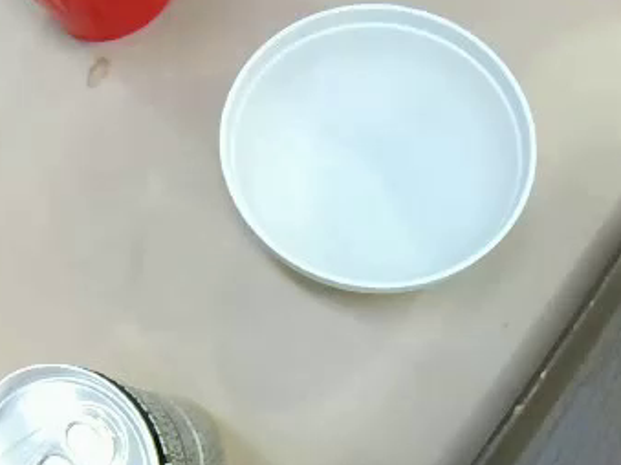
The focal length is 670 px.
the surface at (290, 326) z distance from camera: 10.3 in
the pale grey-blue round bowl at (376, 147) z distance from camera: 11.2 in
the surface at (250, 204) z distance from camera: 9.9 in
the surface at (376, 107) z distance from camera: 11.4 in
